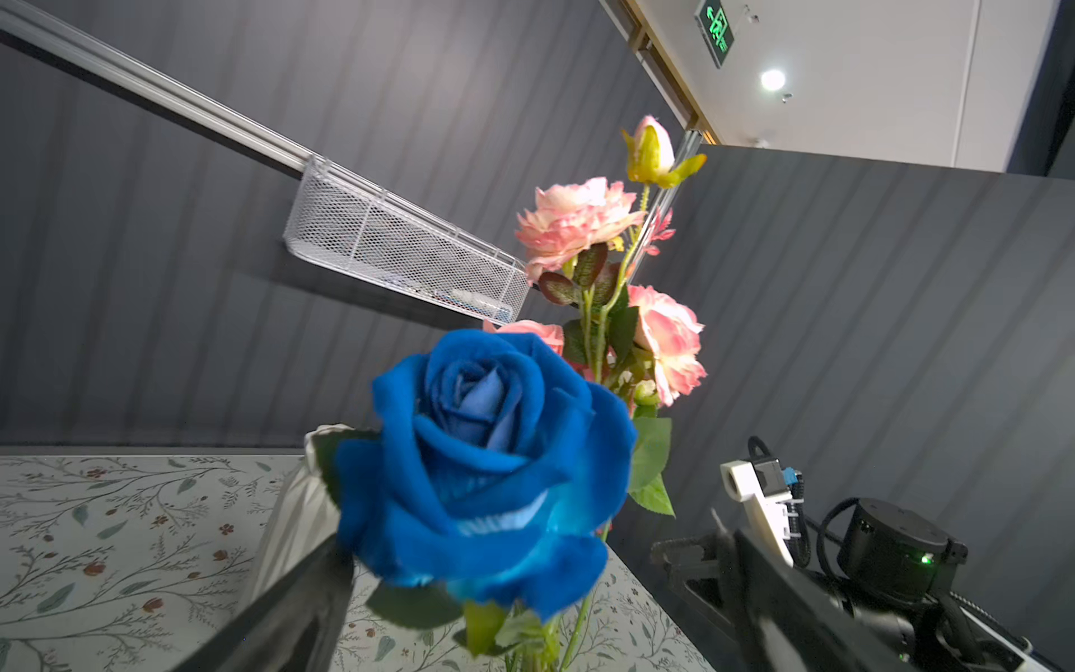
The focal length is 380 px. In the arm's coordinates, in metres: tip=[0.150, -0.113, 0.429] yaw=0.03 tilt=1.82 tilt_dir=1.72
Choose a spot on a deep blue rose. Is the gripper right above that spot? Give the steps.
Deep blue rose: pixel (489, 460)
Going straight down, the gripper lands at: (534, 554)
Offset right in the picture ≈ -0.021 m
Offset up in the picture ≈ -0.013 m, after correcting for the viewing angle (in raw pixels, the point is above the landing spot)
Picture right, in the arm's axes = (cos(yaw), sin(yaw)) = (cos(0.03), sin(0.03)) = (1.000, 0.030)
Picture up, in the arm's axes = (-sin(yaw), cos(yaw)) = (-0.030, 1.000)
Move = offset right × picture right + offset up × picture up = -0.021 × (1.000, 0.030) + (-0.013) × (-0.030, 1.000) = (-0.021, -0.014) m
Goal = tip + move = (0.150, -0.113) + (-0.021, -0.014) = (0.129, -0.127) m
Distance to move = √((-0.021)² + (-0.014)²) = 0.025 m
Lined up (within 0.02 m)? 0.025 ≥ 0.02, so no
